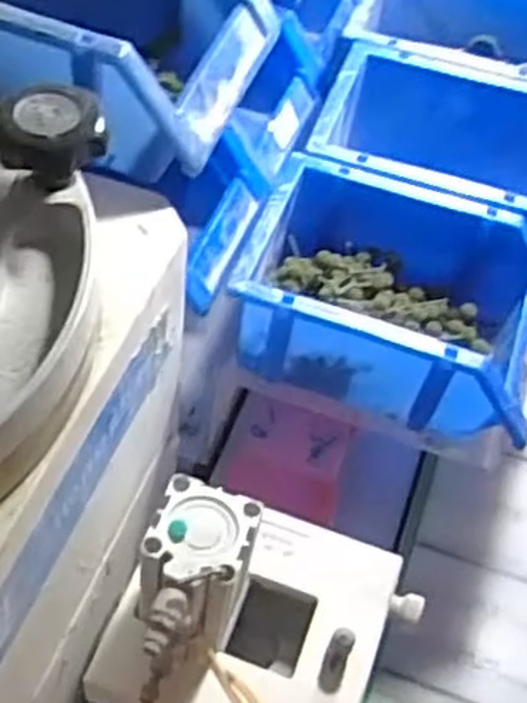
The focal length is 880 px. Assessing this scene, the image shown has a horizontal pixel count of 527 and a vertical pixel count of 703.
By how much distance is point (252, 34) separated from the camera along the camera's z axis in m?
0.476

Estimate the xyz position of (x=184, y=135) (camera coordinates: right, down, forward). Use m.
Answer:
(-0.038, -0.098, 0.419)

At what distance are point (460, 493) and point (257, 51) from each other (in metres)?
0.314

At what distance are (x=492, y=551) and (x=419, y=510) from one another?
5.3cm

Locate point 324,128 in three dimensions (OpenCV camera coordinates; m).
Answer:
(0.034, -0.135, 0.570)

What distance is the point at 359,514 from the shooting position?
58.8 centimetres

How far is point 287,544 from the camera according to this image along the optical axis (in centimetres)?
46.2

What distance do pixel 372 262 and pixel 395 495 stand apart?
6.25 inches

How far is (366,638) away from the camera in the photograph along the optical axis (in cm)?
44.0

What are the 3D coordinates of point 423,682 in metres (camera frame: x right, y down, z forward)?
(0.095, 0.200, 0.527)

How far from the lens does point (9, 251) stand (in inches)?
13.97

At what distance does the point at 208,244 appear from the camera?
541 millimetres

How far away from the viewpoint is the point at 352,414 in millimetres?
535

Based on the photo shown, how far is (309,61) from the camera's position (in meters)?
0.648

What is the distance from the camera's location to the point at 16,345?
326 millimetres

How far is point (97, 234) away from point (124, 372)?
0.227 feet
